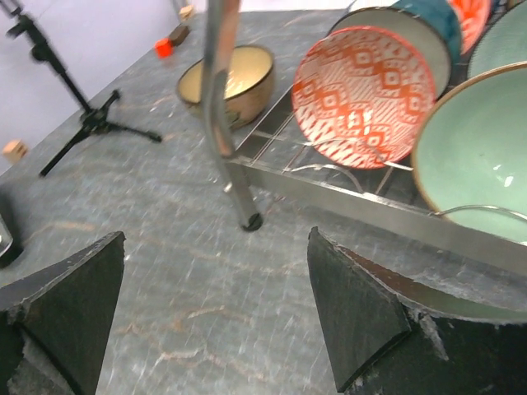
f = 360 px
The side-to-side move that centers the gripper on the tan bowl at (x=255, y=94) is 4.4 cm to the right.
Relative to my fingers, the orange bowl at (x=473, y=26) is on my right.
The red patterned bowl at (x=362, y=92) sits 24.8 cm from the gripper's fingertips.
